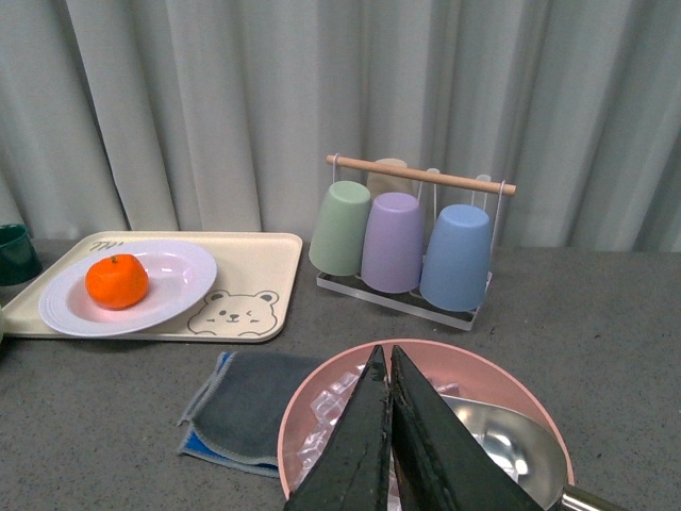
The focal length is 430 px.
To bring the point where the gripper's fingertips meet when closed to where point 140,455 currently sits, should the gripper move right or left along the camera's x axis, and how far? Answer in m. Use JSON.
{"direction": "left", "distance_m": 0.196}

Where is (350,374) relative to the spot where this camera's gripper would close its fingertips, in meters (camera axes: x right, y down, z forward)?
(0.000, 0.076, 0.266)

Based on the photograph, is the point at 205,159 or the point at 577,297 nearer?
the point at 577,297

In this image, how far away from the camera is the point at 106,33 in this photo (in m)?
0.564

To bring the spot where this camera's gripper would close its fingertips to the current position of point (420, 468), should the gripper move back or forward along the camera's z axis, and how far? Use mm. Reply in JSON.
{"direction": "back", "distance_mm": 31}

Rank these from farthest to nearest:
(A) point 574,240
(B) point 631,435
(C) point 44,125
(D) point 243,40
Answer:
(A) point 574,240 > (C) point 44,125 > (D) point 243,40 > (B) point 631,435

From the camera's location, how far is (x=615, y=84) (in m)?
0.610

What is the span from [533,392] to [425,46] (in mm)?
463

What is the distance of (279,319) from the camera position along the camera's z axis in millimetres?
558

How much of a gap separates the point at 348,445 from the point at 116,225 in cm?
79.4

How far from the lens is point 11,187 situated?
28.46 inches

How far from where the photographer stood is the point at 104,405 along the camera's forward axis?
1.457 ft

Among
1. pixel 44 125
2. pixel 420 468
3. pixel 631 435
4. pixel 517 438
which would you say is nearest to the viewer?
pixel 420 468

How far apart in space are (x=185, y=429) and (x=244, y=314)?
0.182 metres

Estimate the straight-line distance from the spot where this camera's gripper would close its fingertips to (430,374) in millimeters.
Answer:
302

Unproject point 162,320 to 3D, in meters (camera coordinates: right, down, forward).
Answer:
(-0.214, 0.072, 0.506)

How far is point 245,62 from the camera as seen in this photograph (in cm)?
61.2

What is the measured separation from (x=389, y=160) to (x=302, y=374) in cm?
34.8

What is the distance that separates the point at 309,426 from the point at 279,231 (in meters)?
0.470

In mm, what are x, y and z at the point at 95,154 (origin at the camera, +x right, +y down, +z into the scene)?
(-395, -170, 675)

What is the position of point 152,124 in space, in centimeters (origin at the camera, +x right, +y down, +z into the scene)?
(-29.4, -21.3, 65.7)

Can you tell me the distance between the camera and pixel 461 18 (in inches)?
23.30

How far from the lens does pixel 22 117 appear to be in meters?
0.634

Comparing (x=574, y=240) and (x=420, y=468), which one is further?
(x=574, y=240)

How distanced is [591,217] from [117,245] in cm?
82.2

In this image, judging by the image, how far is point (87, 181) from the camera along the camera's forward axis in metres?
0.695

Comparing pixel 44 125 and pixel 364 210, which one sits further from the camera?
pixel 44 125
